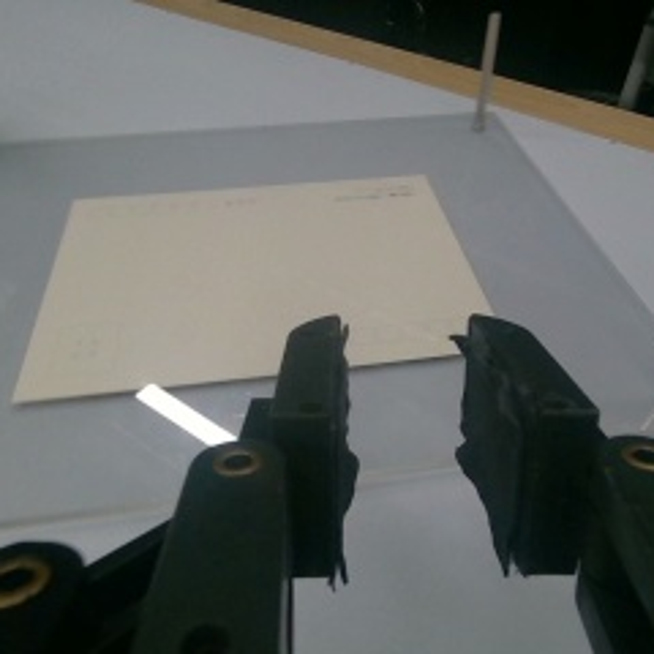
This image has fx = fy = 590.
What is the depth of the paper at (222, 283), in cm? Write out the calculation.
Physical size: about 18.2 cm
Edge pixels: (46, 301), (463, 259)
Size in the image = sqrt((463 - 46)^2 + (301 - 259)^2) = 419 px
Depth = focal length * physical size / size in the image = 590 * 18.2 / 419 = 25.6 cm
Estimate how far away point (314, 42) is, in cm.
52.8
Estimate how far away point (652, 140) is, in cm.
41.1
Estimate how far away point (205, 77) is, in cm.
41.9
